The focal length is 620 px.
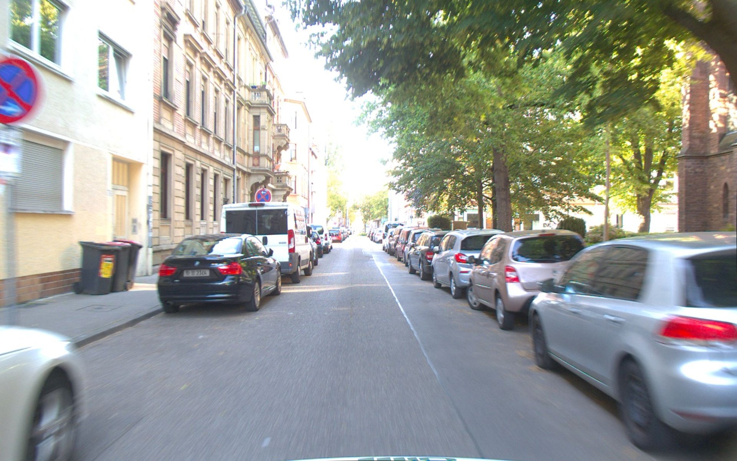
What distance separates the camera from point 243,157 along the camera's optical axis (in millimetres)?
33687

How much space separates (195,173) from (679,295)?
843 inches

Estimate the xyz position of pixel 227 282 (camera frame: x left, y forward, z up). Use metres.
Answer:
(2.53, 10.67, -0.92)

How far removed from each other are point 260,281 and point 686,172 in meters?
27.8

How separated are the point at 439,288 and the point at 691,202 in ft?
73.4

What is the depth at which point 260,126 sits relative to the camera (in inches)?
1386

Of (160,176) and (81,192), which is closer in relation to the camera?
(81,192)

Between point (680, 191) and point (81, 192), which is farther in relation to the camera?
point (680, 191)

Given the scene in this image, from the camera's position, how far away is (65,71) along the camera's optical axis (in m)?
13.0

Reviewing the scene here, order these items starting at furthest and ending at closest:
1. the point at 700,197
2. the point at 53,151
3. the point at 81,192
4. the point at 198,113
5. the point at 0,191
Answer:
the point at 700,197
the point at 198,113
the point at 81,192
the point at 53,151
the point at 0,191

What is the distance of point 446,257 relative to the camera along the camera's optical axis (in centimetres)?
1501

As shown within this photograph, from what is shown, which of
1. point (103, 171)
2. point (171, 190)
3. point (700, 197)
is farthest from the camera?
point (700, 197)

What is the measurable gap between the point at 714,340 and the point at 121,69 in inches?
642

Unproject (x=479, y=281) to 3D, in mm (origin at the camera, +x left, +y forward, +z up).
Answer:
(-2003, 11837, -990)

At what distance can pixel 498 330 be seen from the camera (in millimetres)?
9490

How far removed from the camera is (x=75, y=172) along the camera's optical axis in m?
13.3

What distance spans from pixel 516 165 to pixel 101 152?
24.8m

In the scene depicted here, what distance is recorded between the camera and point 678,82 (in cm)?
2222

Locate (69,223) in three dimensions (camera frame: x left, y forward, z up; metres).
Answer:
(6.39, 12.98, 0.07)

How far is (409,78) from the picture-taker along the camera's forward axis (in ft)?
46.8

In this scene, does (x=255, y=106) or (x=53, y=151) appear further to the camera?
(x=255, y=106)

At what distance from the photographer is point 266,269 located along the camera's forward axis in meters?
12.4

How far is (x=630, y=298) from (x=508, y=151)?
78.5ft
